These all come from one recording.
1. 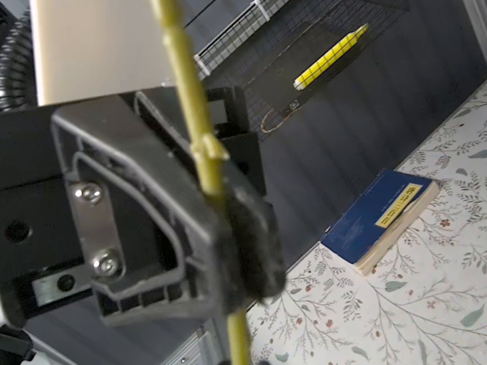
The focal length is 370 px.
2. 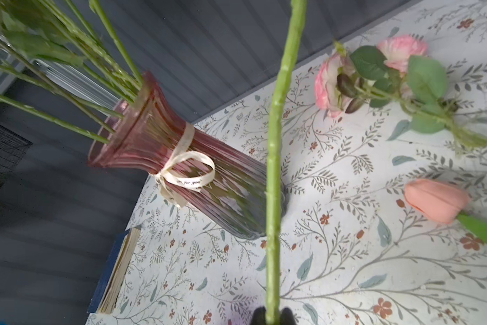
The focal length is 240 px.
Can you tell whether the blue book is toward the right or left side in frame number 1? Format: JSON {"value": "right"}
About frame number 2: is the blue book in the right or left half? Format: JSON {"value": "left"}
